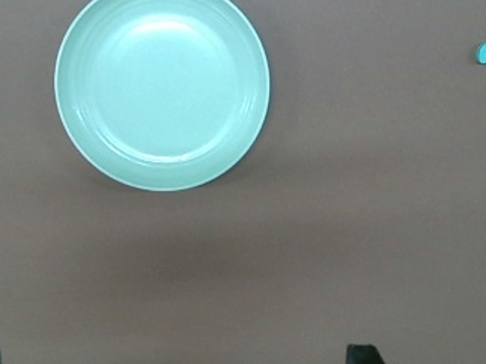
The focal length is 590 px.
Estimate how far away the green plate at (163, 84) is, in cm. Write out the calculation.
Real size: about 19.6 cm
Opposite edges: (54, 83), (268, 83)
Size in pixels = 268 - 54 = 214 px
Depth = focal length * real size / size in pixels = 590 * 19.6 / 214 = 54.0 cm
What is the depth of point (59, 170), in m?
0.574
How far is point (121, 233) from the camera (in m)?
0.585
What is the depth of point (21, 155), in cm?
57.1
